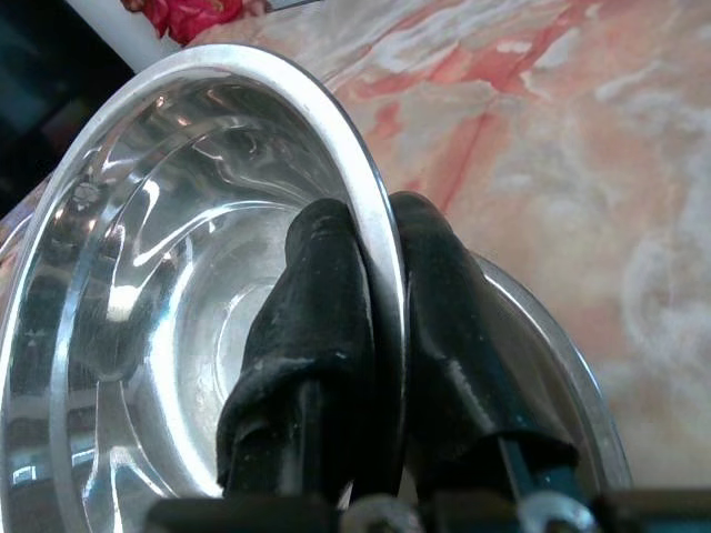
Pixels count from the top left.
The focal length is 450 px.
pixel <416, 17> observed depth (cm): 37.8
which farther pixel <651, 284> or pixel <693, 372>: pixel <651, 284>
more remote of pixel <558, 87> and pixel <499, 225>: pixel <558, 87>
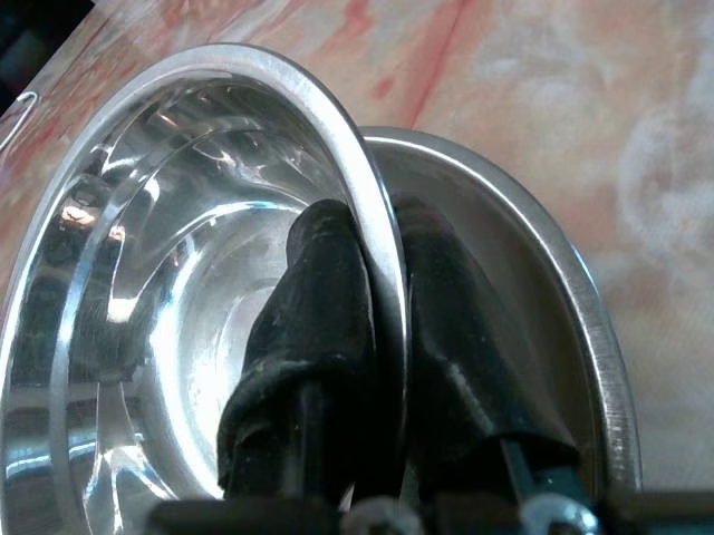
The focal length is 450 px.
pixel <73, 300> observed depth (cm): 15.4
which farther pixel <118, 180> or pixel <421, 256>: pixel <118, 180>
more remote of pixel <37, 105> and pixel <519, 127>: pixel <37, 105>
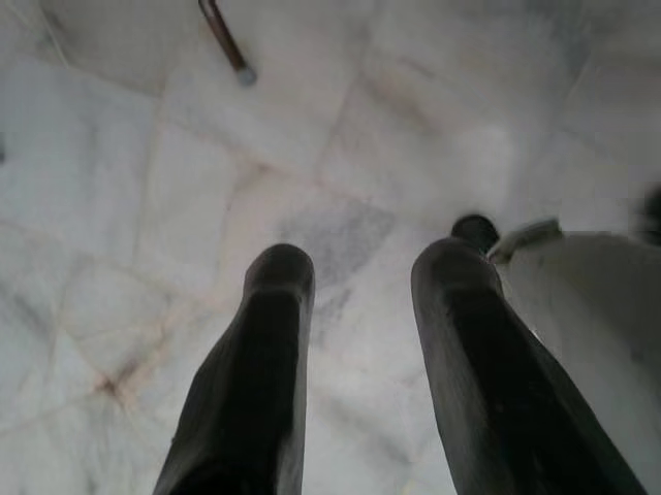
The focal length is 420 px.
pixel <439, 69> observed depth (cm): 54.4
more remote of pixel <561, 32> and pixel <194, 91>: pixel <194, 91>
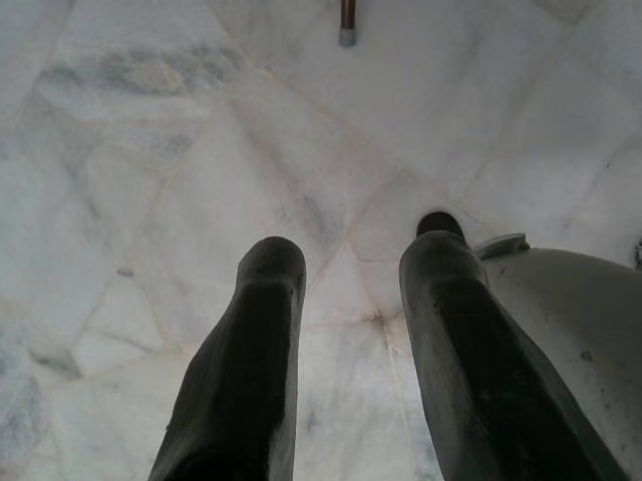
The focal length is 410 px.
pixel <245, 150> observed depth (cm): 61.9
